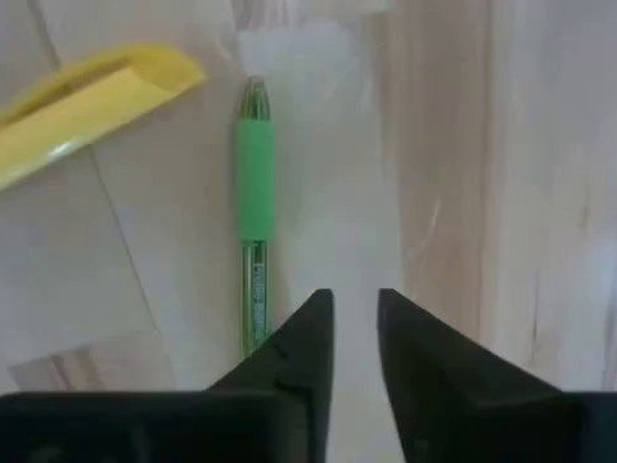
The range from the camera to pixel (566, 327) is 20 cm.
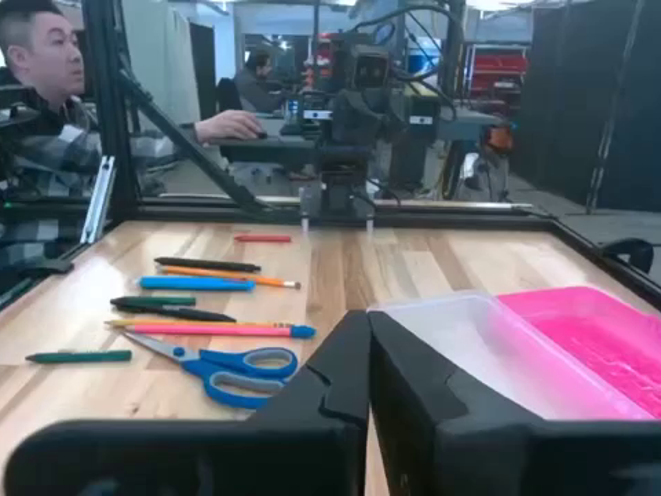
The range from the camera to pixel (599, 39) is 359 cm.
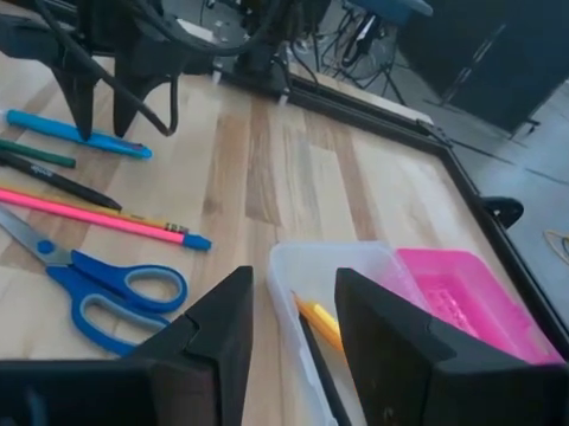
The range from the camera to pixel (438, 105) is 389 cm.
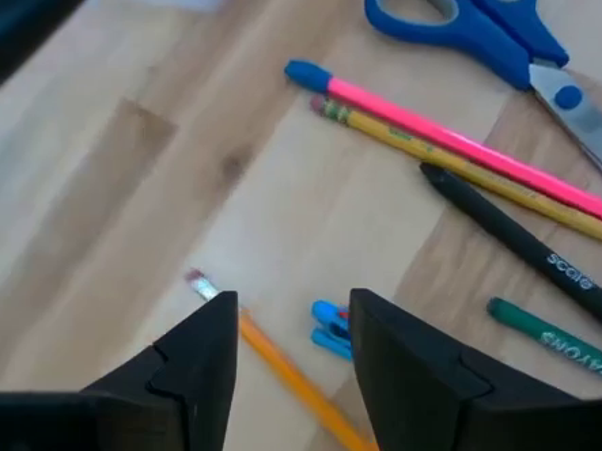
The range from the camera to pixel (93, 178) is 22 cm.
